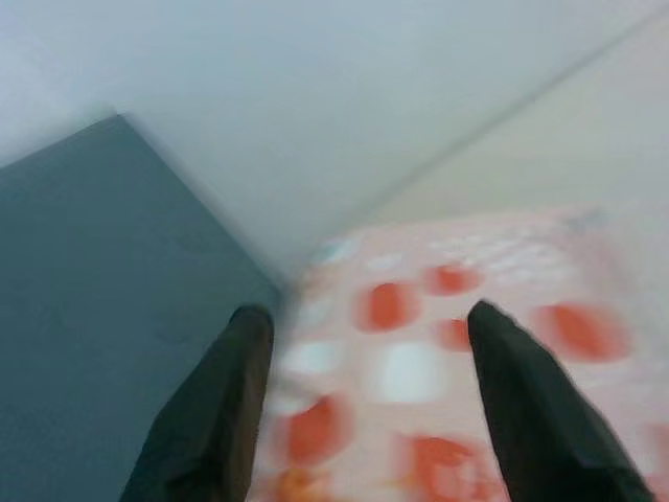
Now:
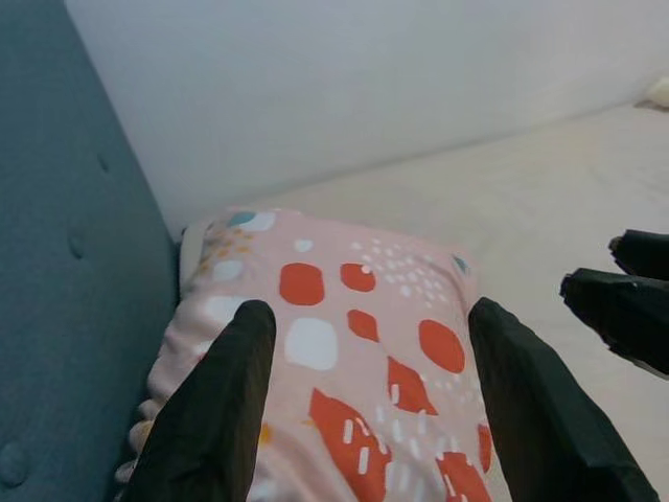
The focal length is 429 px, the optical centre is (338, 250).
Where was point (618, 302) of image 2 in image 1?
moved
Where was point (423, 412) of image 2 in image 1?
hidden
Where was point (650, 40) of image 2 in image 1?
out of view
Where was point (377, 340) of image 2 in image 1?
hidden
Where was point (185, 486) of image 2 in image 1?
on the gripper
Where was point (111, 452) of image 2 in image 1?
out of view
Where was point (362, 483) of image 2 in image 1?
out of view
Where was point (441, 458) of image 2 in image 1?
hidden
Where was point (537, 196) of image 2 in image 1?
out of view
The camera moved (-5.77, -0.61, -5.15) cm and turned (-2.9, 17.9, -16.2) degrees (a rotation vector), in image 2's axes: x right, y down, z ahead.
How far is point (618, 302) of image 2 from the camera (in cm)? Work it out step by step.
Same point in image 1: it moved, so can't triangulate
Estimated depth ≈ 13.7 cm
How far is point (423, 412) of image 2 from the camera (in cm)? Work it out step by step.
Same point in image 1: hidden, so can't triangulate
Estimated depth ≈ 34.3 cm
